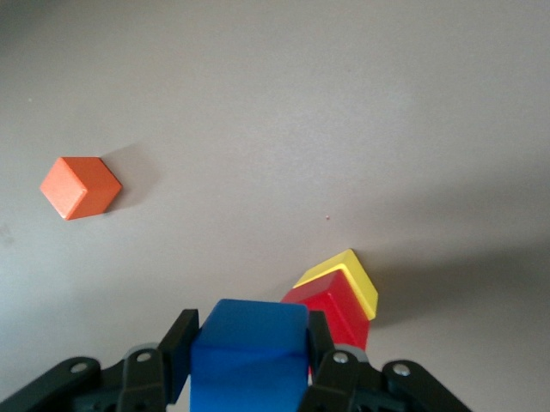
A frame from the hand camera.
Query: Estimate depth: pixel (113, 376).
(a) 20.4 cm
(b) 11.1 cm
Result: b
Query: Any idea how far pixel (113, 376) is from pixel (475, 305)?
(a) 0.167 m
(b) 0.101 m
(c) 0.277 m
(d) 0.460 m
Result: c
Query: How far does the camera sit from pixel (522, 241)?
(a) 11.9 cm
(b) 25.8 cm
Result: b
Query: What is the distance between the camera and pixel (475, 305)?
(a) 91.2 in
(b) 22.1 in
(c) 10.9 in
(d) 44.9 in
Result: c
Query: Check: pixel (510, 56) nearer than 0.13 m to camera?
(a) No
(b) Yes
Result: a
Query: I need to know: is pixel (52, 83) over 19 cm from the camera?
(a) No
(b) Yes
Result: b
